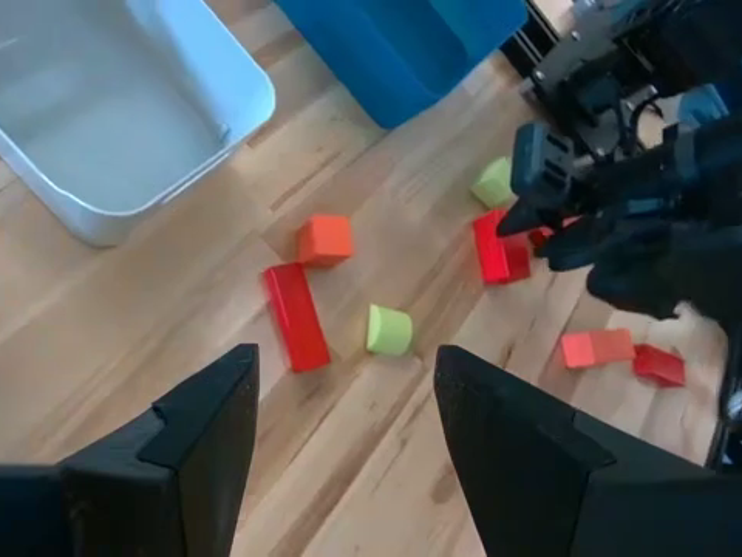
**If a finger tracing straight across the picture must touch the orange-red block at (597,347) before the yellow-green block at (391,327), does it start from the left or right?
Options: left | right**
right

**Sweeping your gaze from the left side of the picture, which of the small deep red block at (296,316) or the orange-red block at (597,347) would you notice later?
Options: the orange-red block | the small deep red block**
the orange-red block

